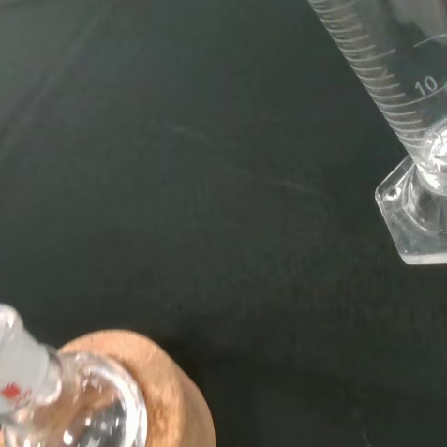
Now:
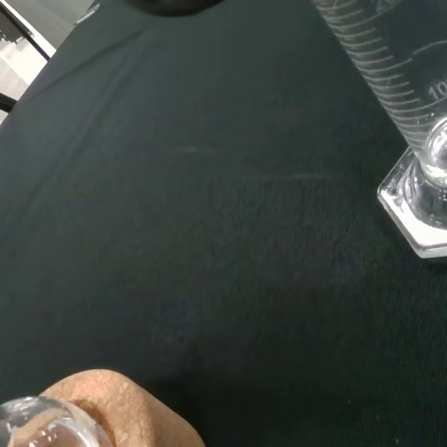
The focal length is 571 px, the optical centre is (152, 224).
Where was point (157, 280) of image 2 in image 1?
[152, 250]
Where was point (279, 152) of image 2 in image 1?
[268, 155]
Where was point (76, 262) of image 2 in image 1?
[63, 216]
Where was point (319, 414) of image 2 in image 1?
[299, 385]
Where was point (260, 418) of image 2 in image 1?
[251, 382]
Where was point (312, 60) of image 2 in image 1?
[300, 72]
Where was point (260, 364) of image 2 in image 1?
[251, 339]
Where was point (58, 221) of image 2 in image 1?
[37, 168]
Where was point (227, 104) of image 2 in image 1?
[216, 92]
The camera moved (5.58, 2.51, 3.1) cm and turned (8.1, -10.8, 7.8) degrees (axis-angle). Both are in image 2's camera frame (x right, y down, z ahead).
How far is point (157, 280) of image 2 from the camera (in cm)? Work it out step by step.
Same point in image 1: (152, 250)
Lens distortion: small
Without the rotation = (152, 250) rotated by (-8.1, 10.8, -7.8) degrees = (271, 325)
Disparity in x = 271 - 157 = 114 px
Pixels from centre = 271 - 152 = 119 px
Depth = (focal length * move right - pixels from centre * move ahead) / disparity = (571 * 5.58 - 119 * 3.1) / 114 = (3186.18 - 368.9) / 114 = 2817.28 / 114 = 24.7 cm
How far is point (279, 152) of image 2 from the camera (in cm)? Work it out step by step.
Same point in image 1: (268, 155)
Lens distortion: small
Without the rotation = (268, 155) rotated by (-8.1, 10.8, -7.8) degrees = (378, 211)
Disparity in x = 378 - 279 = 99 px
Pixels from centre = 378 - 152 = 226 px
Depth = (focal length * move right - pixels from centre * move ahead) / disparity = (571 * 5.58 - 226 * 3.1) / 99 = (3186.18 - 700.6) / 99 = 2485.58 / 99 = 25.1 cm
